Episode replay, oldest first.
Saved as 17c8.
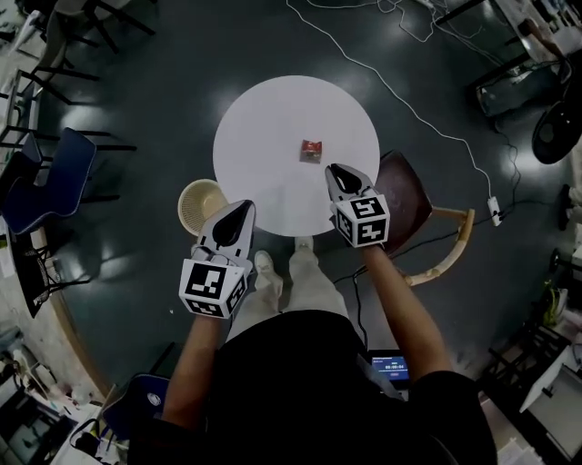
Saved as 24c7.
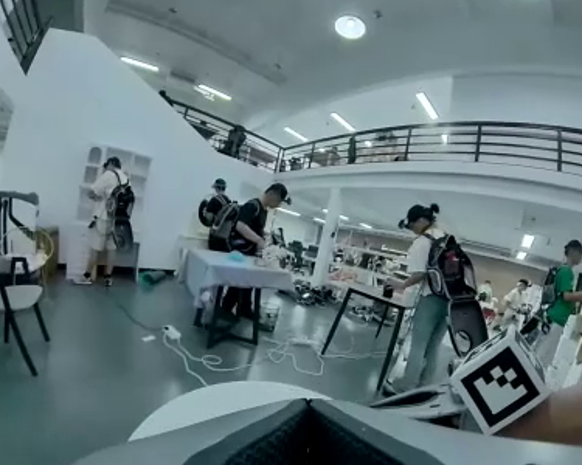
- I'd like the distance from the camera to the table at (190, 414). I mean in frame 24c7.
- 35 cm
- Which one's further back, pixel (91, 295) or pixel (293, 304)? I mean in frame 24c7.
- pixel (293, 304)
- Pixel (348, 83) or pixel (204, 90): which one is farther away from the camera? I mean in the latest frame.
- pixel (204, 90)
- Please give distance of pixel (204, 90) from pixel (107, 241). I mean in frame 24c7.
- 715 cm
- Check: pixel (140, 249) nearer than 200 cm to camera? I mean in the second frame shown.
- no
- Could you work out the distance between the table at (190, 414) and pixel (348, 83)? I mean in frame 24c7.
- 748 cm
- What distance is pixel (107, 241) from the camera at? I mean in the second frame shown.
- 275 cm
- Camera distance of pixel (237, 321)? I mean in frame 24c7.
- 247 cm
